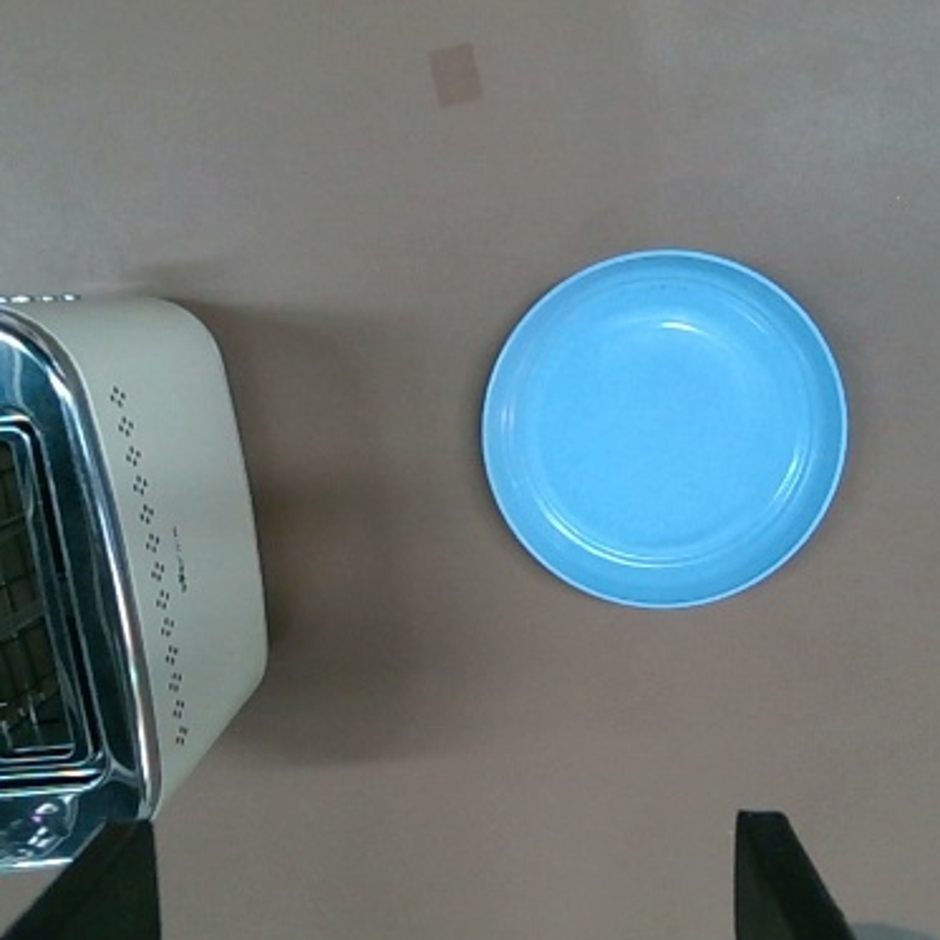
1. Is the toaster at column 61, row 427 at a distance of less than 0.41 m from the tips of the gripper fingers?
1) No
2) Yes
2)
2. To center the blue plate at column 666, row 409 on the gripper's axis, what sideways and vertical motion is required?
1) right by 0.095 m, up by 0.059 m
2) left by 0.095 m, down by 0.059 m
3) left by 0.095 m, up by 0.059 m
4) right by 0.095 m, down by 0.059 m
1)
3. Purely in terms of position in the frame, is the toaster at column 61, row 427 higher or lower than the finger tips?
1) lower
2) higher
2)
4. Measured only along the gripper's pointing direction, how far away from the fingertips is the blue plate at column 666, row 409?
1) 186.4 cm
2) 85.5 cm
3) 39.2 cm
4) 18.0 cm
3)
